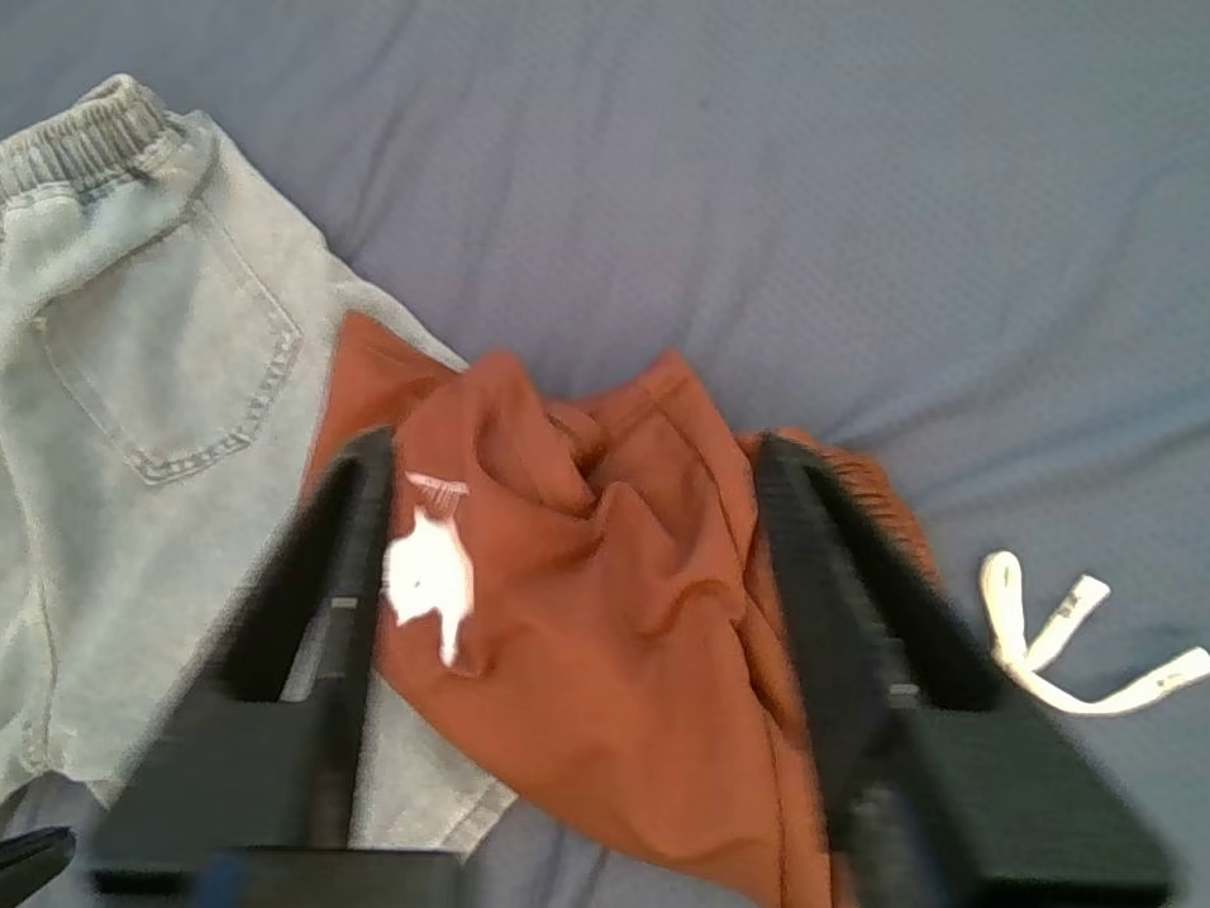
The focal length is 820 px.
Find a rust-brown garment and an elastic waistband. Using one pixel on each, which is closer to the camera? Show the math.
Rust-brown garment: at (685, 757), depth ≈ 33.3 cm
Elastic waistband: at (105, 141), depth ≈ 48.6 cm
Comparison: 33.3 < 48.6
Closer: rust-brown garment
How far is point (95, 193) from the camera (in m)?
0.483
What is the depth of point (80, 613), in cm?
45.3
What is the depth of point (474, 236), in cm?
50.9
